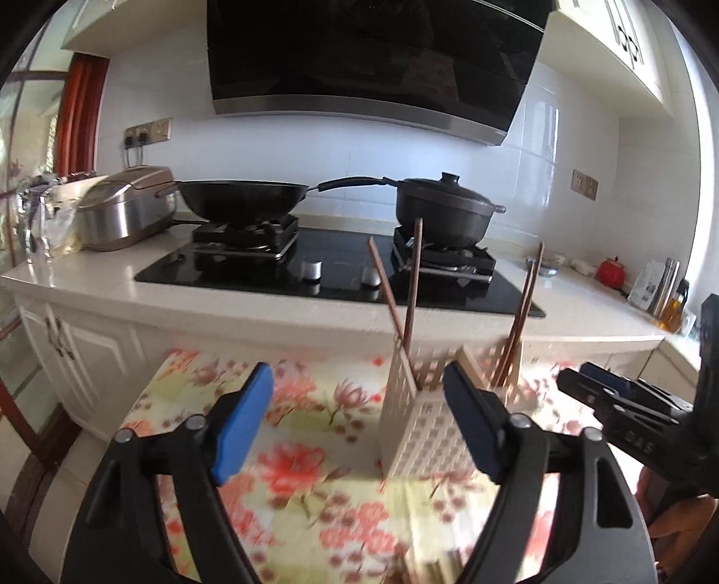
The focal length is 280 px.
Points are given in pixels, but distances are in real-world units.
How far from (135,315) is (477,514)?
0.55m

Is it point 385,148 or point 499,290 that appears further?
point 385,148

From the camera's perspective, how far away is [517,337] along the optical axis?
26.5 centimetres

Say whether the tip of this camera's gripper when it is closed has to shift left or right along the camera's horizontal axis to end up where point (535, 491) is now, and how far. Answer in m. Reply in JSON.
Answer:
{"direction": "right", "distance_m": 0.043}

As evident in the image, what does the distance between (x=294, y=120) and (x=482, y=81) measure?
1.916ft

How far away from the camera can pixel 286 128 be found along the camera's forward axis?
2.468 ft

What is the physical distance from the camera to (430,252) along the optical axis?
1.824ft

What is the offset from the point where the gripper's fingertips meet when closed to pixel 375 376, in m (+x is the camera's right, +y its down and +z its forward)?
(0.026, 0.086, 0.272)

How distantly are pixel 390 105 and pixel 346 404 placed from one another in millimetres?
746

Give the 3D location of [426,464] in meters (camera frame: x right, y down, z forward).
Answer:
(0.070, 0.173, 0.241)

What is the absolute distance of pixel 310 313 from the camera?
38.0 cm

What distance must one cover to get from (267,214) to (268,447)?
0.43 meters

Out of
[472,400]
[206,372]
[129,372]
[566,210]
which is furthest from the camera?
[566,210]

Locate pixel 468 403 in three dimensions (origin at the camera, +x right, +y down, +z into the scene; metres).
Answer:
(0.039, 0.038, 0.088)

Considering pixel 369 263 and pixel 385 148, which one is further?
pixel 385 148

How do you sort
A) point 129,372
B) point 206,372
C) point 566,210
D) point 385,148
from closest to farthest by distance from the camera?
point 206,372
point 129,372
point 385,148
point 566,210

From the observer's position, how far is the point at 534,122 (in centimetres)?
72.4

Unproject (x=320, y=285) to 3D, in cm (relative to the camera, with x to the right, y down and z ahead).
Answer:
(-6.3, -1.7, 45.7)

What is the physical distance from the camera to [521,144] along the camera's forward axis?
769mm

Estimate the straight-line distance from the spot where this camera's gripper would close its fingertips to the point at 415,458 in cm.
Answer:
16.9

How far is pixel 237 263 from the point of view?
0.52 metres

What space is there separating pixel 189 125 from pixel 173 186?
0.27m

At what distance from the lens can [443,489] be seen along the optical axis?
9.61 inches

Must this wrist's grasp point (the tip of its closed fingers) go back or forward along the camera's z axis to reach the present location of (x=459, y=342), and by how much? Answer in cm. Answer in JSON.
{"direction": "forward", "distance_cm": 13.8}

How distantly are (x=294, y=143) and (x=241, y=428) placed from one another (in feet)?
2.93

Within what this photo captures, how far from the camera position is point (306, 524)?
197 millimetres

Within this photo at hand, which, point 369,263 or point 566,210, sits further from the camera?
point 566,210
